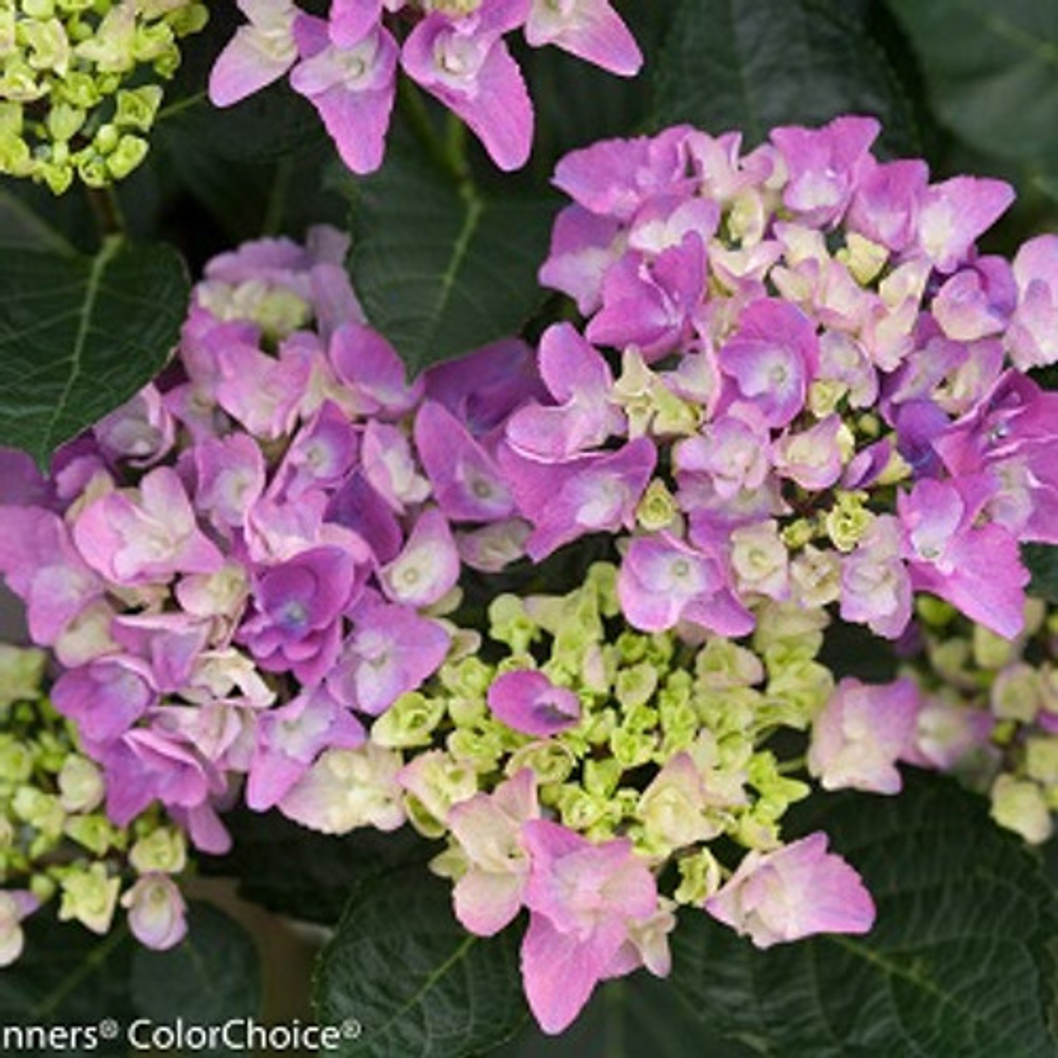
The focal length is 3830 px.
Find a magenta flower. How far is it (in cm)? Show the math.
Pixel: (578, 917)
Opposite edges: (553, 1033), (591, 843)
Apparent size = √((591 − 553)² + (1033 − 843)²) = 194 px
Actual size ≈ 3.5 cm
Depth = focal length × actual size / apparent size = 3830 × 3.5 / 194 = 69.1 cm
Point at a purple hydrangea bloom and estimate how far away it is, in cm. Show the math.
Pixel: (301, 612)
Opposite edges: (271, 671), (335, 549)
Apparent size = √((335 − 271)² + (671 − 549)²) = 138 px
Actual size ≈ 2.5 cm
Depth = focal length × actual size / apparent size = 3830 × 2.5 / 138 = 69.4 cm
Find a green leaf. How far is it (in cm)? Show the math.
Pixel: (445, 259)
Opposite edges: (356, 199), (532, 314)
Apparent size = √((532 − 356)² + (314 − 199)²) = 210 px
Actual size ≈ 4.2 cm
Depth = focal length × actual size / apparent size = 3830 × 4.2 / 210 = 76.6 cm
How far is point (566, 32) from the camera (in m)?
0.697
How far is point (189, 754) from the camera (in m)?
0.718
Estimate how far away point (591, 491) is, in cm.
68.4
